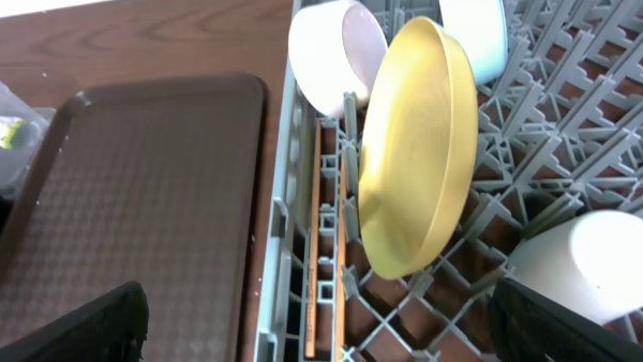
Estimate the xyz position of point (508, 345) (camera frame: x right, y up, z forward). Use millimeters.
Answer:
(47, -41, 88)

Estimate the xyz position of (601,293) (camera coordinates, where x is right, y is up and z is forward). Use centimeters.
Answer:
(17.0, -6.9, 21.4)

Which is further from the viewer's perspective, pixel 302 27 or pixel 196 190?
pixel 196 190

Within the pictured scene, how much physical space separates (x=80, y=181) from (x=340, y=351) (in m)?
0.37

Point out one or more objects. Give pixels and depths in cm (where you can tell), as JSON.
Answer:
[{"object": "white bowl", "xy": [593, 265], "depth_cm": 21.6}, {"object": "plate", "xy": [417, 153]}, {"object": "chopsticks", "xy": [341, 239], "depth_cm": 33.2}]

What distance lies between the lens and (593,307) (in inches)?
8.73

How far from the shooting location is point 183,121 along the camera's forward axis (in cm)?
44.7

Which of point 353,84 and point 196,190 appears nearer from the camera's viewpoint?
point 353,84

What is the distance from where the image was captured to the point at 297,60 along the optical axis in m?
0.32

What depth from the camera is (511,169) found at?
35.0 cm

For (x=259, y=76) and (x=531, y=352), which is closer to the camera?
(x=531, y=352)

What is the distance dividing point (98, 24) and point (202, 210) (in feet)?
1.40

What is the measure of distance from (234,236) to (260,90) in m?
0.19

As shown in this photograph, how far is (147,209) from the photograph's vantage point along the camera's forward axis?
39.4cm

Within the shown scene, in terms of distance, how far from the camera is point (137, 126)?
45.3cm

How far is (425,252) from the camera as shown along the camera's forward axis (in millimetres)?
198

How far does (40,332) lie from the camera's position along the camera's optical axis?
2.53 inches

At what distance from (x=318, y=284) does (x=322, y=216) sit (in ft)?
0.22
